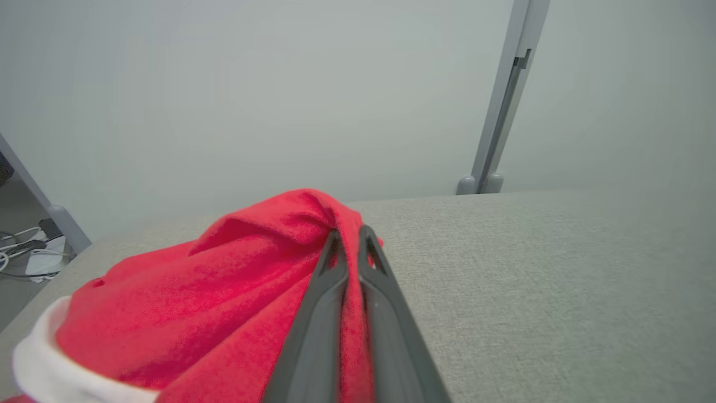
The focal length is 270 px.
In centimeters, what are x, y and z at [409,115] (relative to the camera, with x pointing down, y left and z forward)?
(-19.6, -10.1, 53.5)

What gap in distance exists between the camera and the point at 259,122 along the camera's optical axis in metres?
0.514

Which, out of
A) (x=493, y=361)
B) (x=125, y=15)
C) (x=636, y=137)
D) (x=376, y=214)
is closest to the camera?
(x=493, y=361)

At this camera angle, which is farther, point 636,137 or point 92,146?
point 636,137

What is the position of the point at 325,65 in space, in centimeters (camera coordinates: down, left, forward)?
(-26.0, 5.4, 47.0)

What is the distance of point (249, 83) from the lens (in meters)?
0.474

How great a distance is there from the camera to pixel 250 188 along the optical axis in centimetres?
59.0

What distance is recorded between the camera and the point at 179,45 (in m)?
0.429

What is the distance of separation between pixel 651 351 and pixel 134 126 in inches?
29.13

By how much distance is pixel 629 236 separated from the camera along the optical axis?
0.273 metres

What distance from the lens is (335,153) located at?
56.5 centimetres

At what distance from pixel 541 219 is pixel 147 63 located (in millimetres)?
624

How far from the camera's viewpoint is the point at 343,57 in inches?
18.33

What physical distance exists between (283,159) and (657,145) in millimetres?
871

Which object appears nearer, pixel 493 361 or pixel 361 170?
pixel 493 361

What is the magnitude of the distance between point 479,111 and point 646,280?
0.419 m

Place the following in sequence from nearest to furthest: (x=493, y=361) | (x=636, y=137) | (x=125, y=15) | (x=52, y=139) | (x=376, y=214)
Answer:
(x=493, y=361) < (x=376, y=214) < (x=125, y=15) < (x=52, y=139) < (x=636, y=137)

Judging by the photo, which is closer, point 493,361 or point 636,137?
point 493,361

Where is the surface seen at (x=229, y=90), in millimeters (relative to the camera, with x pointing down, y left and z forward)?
(-220, 226, 477)

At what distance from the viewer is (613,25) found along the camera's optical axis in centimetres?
46.7

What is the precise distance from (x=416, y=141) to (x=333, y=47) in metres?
0.237

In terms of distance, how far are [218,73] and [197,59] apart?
37 millimetres

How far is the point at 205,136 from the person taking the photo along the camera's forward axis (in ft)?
1.704
